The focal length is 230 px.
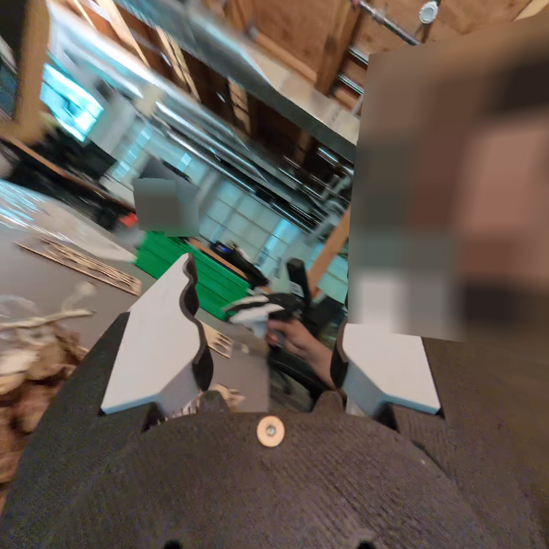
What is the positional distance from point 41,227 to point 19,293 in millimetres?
280

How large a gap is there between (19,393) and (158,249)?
0.484 metres

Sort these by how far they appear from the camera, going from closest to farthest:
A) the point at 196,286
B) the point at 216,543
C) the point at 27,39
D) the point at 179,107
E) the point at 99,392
1. the point at 216,543
2. the point at 99,392
3. the point at 27,39
4. the point at 196,286
5. the point at 179,107

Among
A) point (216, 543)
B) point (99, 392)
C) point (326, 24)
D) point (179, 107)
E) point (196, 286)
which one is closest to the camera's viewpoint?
point (216, 543)

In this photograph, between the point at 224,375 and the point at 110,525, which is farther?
the point at 224,375

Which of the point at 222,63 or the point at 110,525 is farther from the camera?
the point at 222,63

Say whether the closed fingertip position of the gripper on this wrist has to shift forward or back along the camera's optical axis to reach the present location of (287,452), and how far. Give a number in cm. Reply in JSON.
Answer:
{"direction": "back", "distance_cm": 10.6}

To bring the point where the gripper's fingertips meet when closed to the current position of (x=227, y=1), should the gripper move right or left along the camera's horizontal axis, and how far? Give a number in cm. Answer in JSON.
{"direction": "left", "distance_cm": 49.4}

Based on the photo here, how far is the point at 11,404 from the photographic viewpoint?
0.116 meters

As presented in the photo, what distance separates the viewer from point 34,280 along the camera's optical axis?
0.279 meters

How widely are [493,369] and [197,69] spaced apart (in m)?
5.502

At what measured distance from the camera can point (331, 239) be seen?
10.062 feet

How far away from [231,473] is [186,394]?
0.028m

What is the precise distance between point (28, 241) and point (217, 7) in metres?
3.637

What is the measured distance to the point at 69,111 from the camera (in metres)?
4.993

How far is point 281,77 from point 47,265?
3016 millimetres

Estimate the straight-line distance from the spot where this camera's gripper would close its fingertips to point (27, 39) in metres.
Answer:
0.501

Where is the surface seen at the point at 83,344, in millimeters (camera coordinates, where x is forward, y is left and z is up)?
(231, 192, -71)

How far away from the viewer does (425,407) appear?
5.9cm

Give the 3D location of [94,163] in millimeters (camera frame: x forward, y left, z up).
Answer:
(2579, 2012, 1238)

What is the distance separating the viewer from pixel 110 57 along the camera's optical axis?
14.584 ft

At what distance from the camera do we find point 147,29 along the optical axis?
384.0 centimetres

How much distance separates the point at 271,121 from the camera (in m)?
4.213

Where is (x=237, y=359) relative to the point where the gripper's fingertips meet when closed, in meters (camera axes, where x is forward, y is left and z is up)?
(0.264, 0.068, -0.169)

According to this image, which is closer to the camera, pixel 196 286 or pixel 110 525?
pixel 110 525

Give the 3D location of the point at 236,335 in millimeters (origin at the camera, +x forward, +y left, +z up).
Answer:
(551, 91, -145)

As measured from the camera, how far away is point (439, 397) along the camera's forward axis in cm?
6.0
